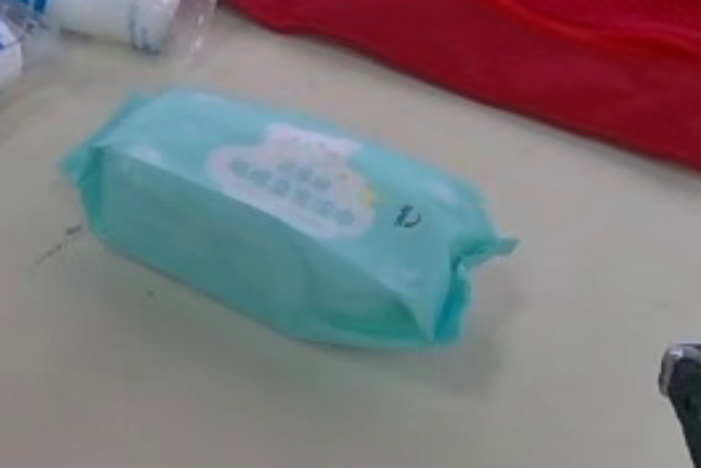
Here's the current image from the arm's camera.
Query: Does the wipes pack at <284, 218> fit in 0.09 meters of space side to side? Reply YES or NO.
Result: YES.
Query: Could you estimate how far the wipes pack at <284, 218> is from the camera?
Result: 0.229 meters.
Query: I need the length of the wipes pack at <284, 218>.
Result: 0.094 meters.
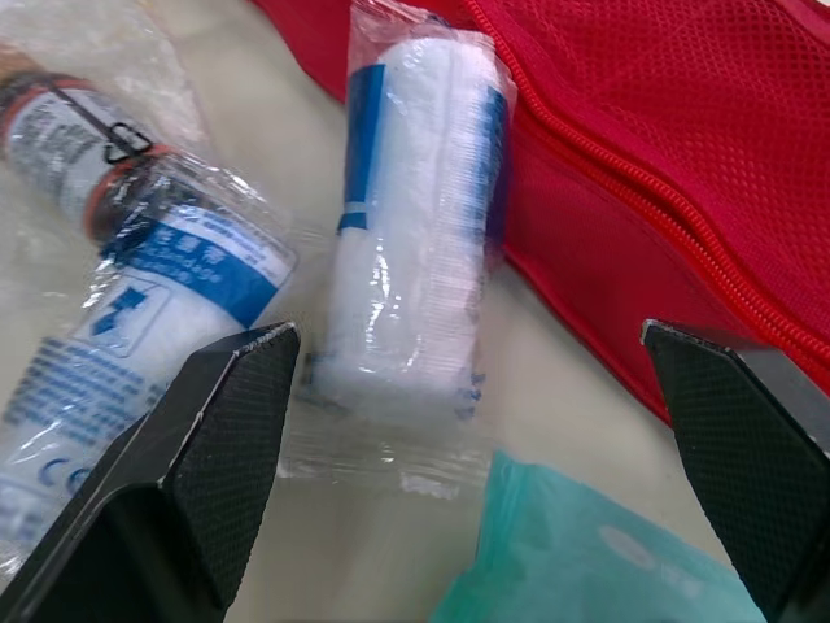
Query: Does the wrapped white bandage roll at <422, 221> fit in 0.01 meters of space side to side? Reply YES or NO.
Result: NO.
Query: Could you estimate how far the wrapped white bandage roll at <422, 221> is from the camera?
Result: 0.110 meters.
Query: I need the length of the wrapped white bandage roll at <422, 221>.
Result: 0.088 meters.
